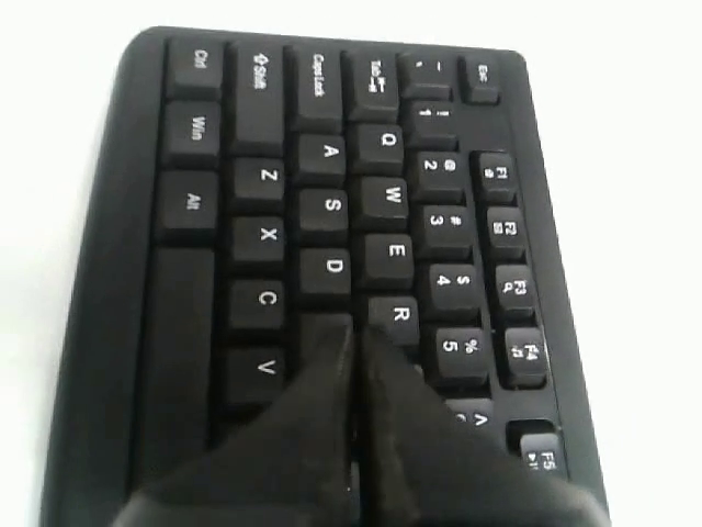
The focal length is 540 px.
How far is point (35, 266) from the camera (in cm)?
15.8
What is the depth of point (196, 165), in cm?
16.1
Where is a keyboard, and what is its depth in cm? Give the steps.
Location: (293, 183)
Edge pixels: (76, 279), (560, 258)
Apparent size = √((560 - 76)² + (279 - 258)²) = 484 px
True size ≈ 14.2 cm
Depth = focal length · true size / apparent size = 540 · 14.2 / 484 = 15.8 cm
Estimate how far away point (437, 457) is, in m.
0.065
